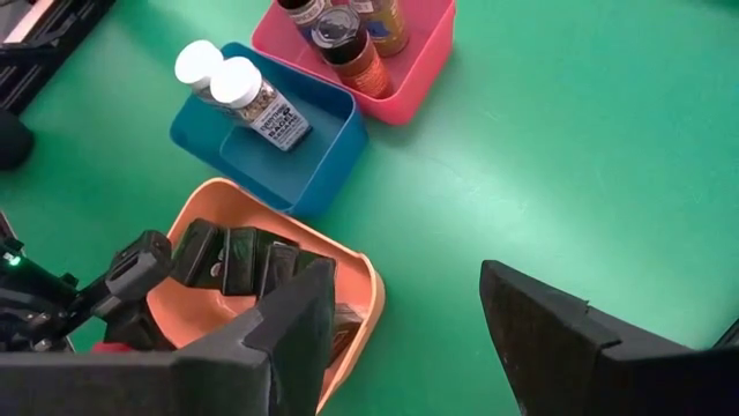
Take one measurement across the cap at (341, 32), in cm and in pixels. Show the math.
Real size: about 4.1 cm
Opposite edges: (319, 48), (360, 20)
Apparent size = sqrt((360 - 319)^2 + (48 - 20)^2) = 50 px
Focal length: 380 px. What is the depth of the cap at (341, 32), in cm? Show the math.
Depth = focal length * real size / apparent size = 380 * 4.1 / 50 = 31.2 cm
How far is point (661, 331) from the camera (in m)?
0.29
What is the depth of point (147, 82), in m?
0.53
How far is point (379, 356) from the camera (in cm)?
34.4
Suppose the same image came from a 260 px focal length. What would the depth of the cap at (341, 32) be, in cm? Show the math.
Depth = focal length * real size / apparent size = 260 * 4.1 / 50 = 21.3 cm
